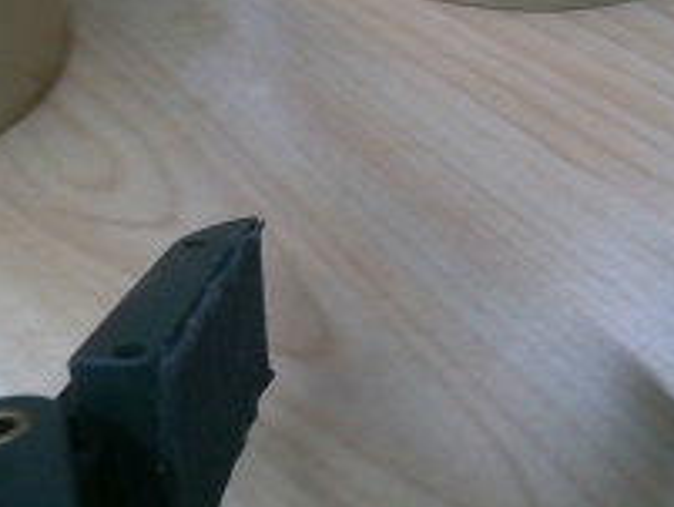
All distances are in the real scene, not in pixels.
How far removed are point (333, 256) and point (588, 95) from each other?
5.9 centimetres

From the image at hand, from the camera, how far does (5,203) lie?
0.14m

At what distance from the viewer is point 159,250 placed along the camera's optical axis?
0.422 feet

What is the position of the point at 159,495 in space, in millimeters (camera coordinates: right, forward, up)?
(-15, 68, -21)

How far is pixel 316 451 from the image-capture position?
11.1 centimetres

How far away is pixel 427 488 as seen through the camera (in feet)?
0.35

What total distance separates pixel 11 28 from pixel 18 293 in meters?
0.05

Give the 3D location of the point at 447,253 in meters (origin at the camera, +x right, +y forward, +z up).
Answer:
(0.019, 0.124, 0.000)

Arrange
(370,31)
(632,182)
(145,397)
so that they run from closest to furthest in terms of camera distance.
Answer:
(145,397) < (632,182) < (370,31)

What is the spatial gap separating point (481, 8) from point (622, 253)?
0.06 meters

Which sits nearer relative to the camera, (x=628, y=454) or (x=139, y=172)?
(x=628, y=454)

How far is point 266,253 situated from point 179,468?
2.44 inches

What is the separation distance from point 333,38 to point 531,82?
0.04 metres

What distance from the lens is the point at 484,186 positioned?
12.9cm

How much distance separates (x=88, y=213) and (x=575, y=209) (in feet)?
0.28

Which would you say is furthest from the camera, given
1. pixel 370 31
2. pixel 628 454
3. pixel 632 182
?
pixel 370 31

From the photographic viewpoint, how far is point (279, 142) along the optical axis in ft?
0.45

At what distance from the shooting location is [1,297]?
128 millimetres

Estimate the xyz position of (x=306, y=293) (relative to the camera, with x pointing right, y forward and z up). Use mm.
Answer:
(-5, 123, -6)

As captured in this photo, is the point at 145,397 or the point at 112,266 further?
the point at 112,266

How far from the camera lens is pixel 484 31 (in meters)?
0.15

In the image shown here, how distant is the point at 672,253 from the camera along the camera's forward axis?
11.9cm

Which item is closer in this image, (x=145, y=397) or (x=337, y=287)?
(x=145, y=397)
